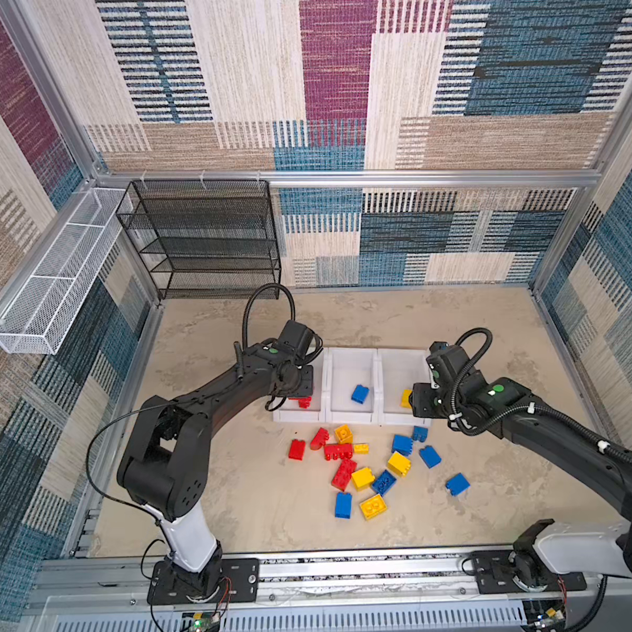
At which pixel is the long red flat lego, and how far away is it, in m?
(345, 450), 0.880 m
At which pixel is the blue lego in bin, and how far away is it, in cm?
(360, 393), 99.7 cm
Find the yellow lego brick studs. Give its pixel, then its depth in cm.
(344, 435), 89.4 cm
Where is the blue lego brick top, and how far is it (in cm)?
(419, 434), 90.7 cm
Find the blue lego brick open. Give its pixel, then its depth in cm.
(404, 444), 90.9 cm
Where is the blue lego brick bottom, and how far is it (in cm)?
(385, 480), 85.3 cm
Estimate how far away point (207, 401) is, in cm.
52.8
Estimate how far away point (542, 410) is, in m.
0.550
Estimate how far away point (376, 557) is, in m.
0.786
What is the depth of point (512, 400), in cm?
57.9
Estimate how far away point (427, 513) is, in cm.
82.5
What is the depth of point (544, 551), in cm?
62.9
